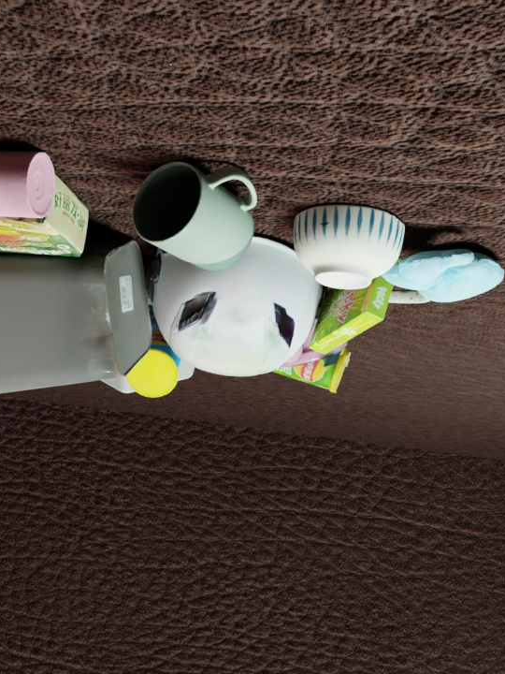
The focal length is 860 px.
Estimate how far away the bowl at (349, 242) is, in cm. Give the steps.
Edges: (293, 245), (402, 245)
Physical size across the line of sight ≈ 11.6 cm
Size in the image = 402 − 293 = 109 px
Distance = focal length × physical size ÷ size in the image = 860 × 11.6 ÷ 109 = 91.5 cm
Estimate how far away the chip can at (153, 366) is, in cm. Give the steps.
Edges: (171, 349), (136, 393)
Physical size across the line of sight ≈ 8.1 cm
Size in the image = √((171 − 136)² + (393 − 349)²) = 56 px
Distance = focal length × physical size ÷ size in the image = 860 × 8.1 ÷ 56 = 124.4 cm
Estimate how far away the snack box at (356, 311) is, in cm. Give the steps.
Edges: (311, 338), (393, 288)
Physical size across the line of sight ≈ 11.7 cm
Size in the image = √((393 − 311)² + (338 − 288)²) = 96 px
Distance = focal length × physical size ÷ size in the image = 860 × 11.7 ÷ 96 = 104.8 cm
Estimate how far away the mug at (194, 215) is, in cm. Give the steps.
Edges: (133, 205), (256, 204)
Physical size across the line of sight ≈ 12.2 cm
Size in the image = √((256 − 133)² + (205 − 204)²) = 123 px
Distance = focal length × physical size ÷ size in the image = 860 × 12.2 ÷ 123 = 85.3 cm
